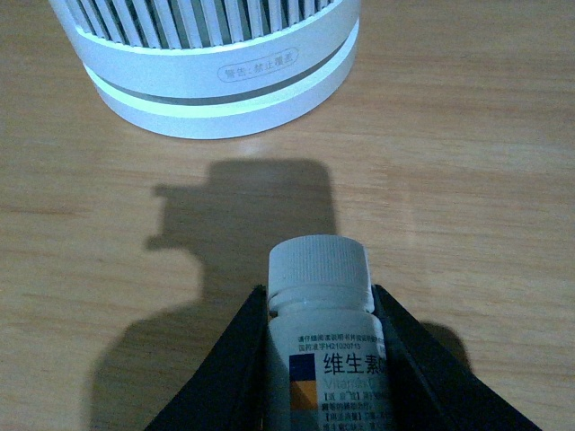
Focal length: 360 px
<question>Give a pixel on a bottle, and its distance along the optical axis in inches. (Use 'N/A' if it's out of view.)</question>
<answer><321, 297>, 3.3 inches</answer>
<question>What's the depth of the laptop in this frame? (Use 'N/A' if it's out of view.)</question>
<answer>N/A</answer>
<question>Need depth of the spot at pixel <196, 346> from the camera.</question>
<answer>5.0 inches.</answer>
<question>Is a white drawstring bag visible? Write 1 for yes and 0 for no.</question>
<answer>0</answer>
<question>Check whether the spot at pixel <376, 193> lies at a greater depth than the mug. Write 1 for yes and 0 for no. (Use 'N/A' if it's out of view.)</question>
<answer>N/A</answer>
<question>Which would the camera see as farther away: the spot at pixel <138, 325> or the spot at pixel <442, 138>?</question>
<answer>The spot at pixel <442, 138>.</answer>
